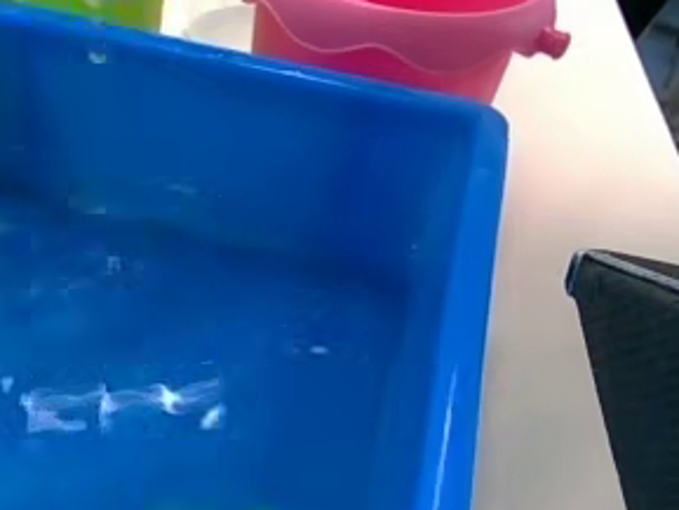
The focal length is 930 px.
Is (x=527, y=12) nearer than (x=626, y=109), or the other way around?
(x=527, y=12)

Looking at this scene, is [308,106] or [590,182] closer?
[308,106]

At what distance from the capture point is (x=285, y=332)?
11.52 inches

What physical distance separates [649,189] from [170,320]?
0.805ft

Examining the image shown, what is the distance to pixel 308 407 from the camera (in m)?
0.267

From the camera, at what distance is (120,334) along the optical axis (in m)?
0.281

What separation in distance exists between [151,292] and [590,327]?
217 mm

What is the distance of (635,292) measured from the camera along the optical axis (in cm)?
9.2

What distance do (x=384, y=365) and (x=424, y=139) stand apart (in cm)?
7.1

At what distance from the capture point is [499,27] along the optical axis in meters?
0.325

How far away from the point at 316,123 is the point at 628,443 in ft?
0.711

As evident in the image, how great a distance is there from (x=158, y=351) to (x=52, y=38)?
0.351 feet

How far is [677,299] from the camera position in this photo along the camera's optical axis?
0.084 meters

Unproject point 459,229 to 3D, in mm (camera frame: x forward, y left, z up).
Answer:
(243, -30, 6)

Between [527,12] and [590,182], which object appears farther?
[590,182]

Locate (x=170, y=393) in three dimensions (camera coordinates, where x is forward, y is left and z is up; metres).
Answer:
(0.263, 0.050, -0.040)

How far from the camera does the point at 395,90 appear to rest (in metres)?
0.293

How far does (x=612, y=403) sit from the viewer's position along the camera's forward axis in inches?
3.74

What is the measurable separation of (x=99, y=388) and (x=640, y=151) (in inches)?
11.95

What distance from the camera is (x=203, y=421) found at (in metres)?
0.255

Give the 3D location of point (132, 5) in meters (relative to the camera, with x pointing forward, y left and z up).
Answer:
(0.331, 0.075, 0.090)
